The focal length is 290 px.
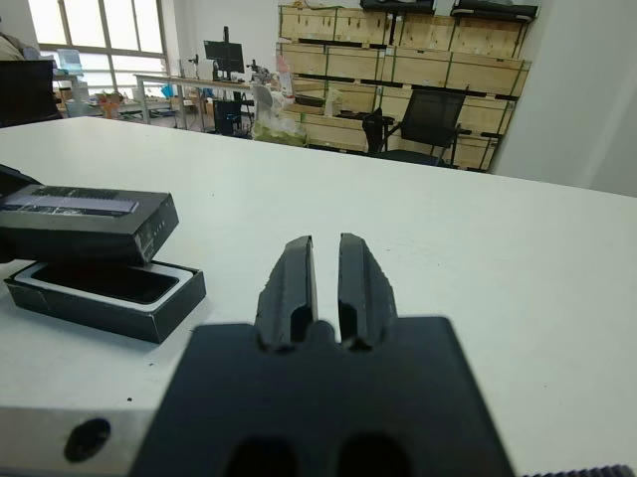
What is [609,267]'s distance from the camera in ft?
1.022

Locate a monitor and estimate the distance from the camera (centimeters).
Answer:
(222, 52), 331.6 centimeters

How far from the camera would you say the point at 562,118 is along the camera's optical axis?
217.1 centimetres

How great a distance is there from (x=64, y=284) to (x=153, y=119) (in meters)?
4.385

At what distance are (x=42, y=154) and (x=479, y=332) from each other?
68.2 centimetres

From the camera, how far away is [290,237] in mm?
303

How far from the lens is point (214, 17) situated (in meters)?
3.506

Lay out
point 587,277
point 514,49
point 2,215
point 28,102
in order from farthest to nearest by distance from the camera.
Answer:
point 514,49
point 28,102
point 587,277
point 2,215

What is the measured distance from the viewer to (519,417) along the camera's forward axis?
0.149 meters

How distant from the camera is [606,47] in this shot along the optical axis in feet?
6.280

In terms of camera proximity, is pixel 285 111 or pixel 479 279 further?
pixel 285 111

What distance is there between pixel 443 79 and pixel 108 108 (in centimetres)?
371.4

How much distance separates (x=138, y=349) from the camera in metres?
0.164

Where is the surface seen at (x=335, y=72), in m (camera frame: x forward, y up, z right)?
(2.807, 1.744, 0.067)

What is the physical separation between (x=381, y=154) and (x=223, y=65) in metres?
2.328

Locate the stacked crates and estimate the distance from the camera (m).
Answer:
[397, 39], 2.622 m

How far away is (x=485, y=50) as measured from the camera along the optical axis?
8.437 ft

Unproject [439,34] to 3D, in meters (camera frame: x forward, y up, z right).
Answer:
(2.598, 1.962, 0.981)

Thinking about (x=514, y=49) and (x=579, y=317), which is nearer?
(x=579, y=317)
